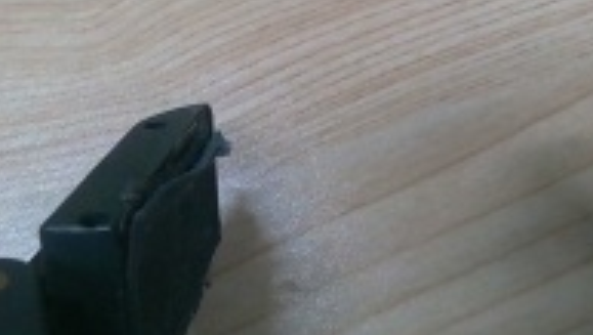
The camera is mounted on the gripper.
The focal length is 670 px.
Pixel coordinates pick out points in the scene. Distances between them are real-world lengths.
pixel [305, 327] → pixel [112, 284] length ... 42 millimetres
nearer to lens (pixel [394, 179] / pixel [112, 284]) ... pixel [112, 284]
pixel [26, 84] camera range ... 125 millimetres
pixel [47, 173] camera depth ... 117 millimetres
